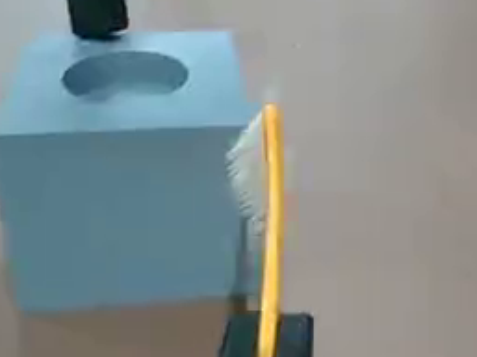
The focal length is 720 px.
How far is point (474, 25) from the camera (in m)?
0.604
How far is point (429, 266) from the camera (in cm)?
31.1
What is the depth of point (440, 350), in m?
0.268
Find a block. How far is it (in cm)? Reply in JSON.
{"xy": [114, 134], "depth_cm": 24.2}
